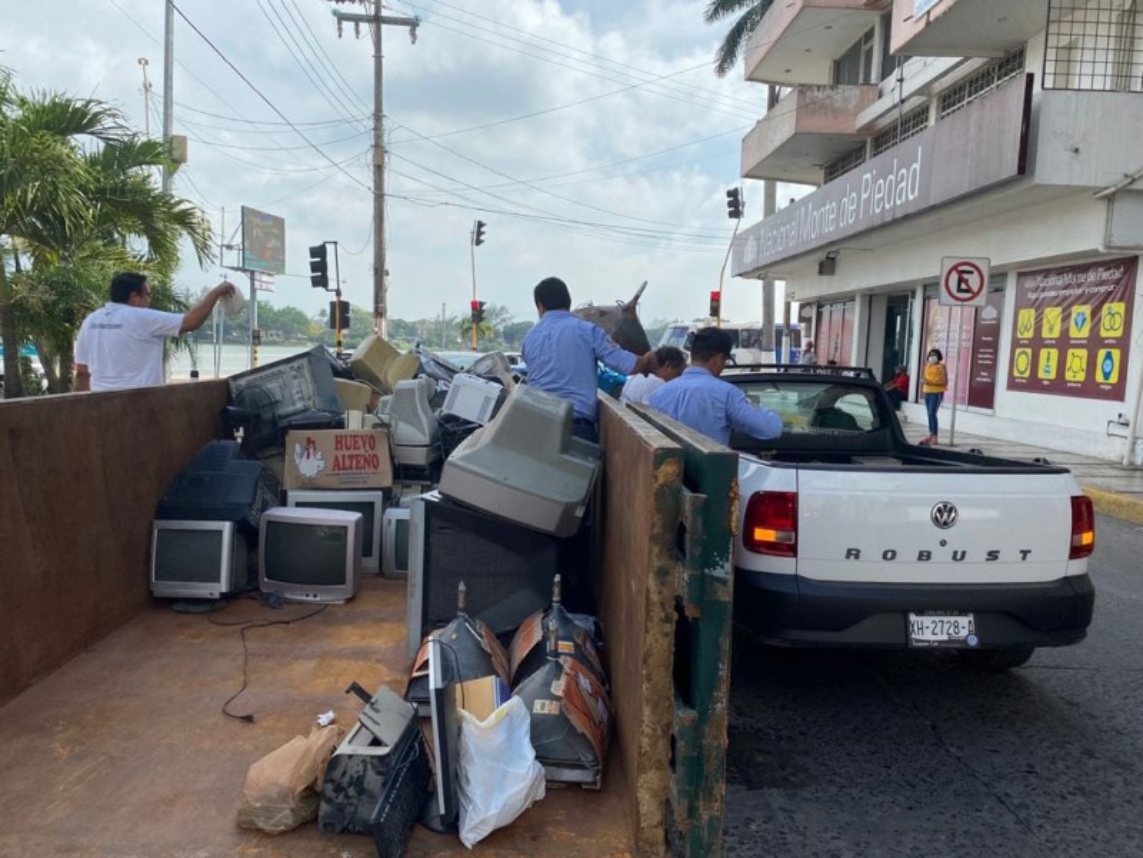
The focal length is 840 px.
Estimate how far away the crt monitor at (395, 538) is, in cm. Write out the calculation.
Endpoints: (396, 506), (394, 578)
True span ≈ 39.9 cm
Span in pixels = √((396 − 394)² + (578 − 506)²) = 72 px
Distance from the camera = focal length × true span ÷ span in pixels = 840 × 39.9 ÷ 72 = 465.5 cm
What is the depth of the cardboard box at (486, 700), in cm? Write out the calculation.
Endpoints: (456, 695), (511, 695)
True span ≈ 16.0 cm
Span in pixels = 511 − 456 = 55 px
Distance from the camera = focal length × true span ÷ span in pixels = 840 × 16.0 ÷ 55 = 244.4 cm
